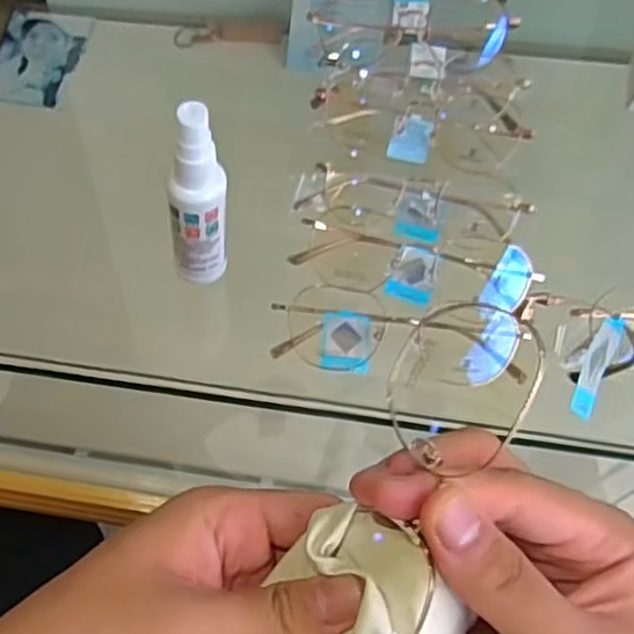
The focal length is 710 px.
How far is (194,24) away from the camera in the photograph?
821 millimetres

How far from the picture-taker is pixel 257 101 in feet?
2.54

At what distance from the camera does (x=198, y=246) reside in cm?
37.4

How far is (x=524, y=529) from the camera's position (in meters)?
0.23

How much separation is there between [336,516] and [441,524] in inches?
1.57

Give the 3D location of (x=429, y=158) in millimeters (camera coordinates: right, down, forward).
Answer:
(63, -95, 470)

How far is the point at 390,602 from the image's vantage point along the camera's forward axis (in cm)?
22.2

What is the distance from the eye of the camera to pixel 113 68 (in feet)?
2.55

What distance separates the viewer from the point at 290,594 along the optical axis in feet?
0.75

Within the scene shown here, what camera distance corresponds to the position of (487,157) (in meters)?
0.46

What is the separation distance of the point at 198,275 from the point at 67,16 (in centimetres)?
57.3

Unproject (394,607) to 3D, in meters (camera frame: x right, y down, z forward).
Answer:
(0.022, 0.092, 0.221)

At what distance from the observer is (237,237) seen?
0.72 metres

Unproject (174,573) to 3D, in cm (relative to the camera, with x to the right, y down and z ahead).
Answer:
(-5.0, 8.8, 22.8)
